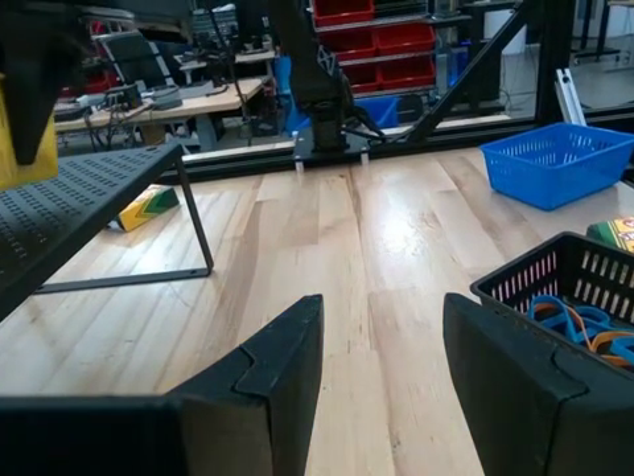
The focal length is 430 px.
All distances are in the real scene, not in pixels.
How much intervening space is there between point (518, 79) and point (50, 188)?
12.823 feet

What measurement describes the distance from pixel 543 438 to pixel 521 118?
780 millimetres

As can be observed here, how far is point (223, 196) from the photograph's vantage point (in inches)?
26.06

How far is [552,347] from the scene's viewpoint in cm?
7.2

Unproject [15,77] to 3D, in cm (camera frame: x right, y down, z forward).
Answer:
(-15.5, -8.3, 23.0)

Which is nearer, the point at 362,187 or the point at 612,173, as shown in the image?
the point at 612,173

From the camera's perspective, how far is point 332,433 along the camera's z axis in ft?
0.858

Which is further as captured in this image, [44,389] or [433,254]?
[433,254]

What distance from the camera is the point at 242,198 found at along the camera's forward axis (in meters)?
0.644

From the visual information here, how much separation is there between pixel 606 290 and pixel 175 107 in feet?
6.372

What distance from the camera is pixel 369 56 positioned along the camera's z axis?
380.4 centimetres

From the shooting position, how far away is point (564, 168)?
436mm

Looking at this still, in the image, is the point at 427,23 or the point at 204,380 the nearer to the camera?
the point at 204,380

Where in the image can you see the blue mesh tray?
(562, 163)

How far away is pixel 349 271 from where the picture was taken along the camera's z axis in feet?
1.377

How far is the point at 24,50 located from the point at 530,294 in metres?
0.345

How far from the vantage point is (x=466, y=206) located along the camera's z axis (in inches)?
19.79

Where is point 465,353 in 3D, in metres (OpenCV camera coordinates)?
(0.031, 0.024, 0.088)
